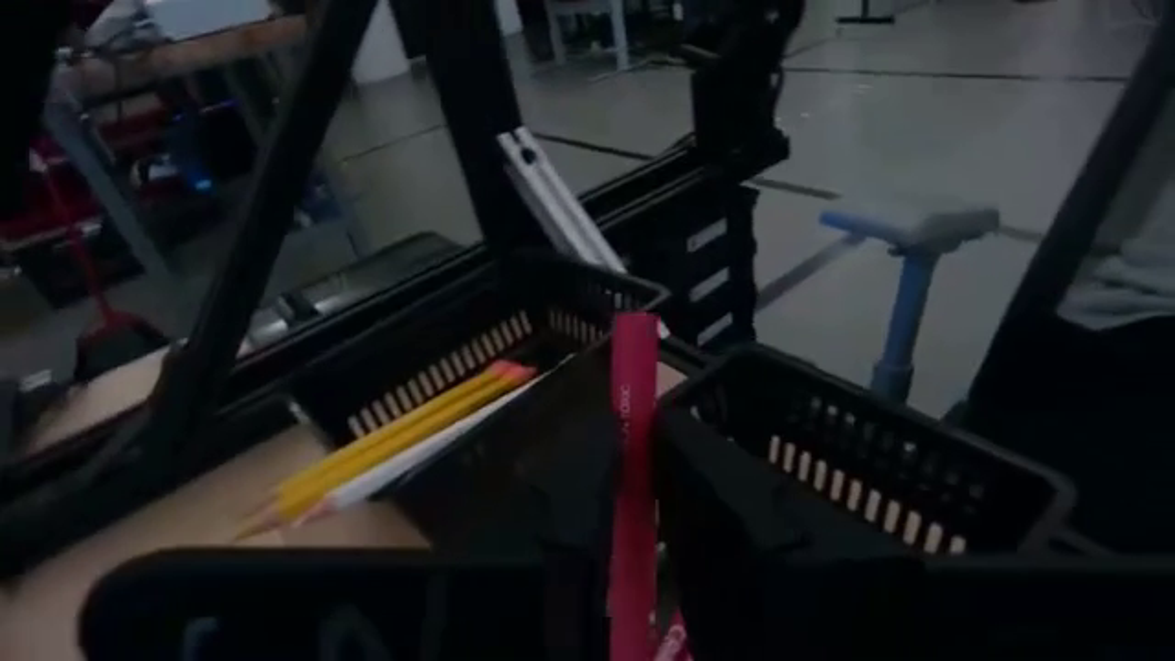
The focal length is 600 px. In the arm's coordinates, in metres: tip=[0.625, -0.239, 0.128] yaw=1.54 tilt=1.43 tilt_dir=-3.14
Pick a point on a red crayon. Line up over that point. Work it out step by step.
Red crayon: pixel (632, 467)
Where the gripper would land: (646, 439)
Offset right in the picture ≈ -0.003 m
Offset up in the picture ≈ -0.010 m
Picture right, in the arm's axes = (cos(yaw), sin(yaw)) = (cos(1.54), sin(1.54)) = (0.031, 1.000)
Picture up, in the arm's axes = (-sin(yaw), cos(yaw)) = (-1.000, 0.031)
Move = offset right * picture right + offset up * picture up = -0.003 * (0.031, 1.000) + (-0.010) * (-1.000, 0.031) = (0.010, -0.003) m
Target = tip + move = (0.625, -0.239) + (0.010, -0.003) = (0.635, -0.242) m
Distance to move = sqrt(0.010^2 + (-0.003)^2) = 0.010 m
Lined up to begin with (within 0.02 m)? 0.010 < 0.02, so yes
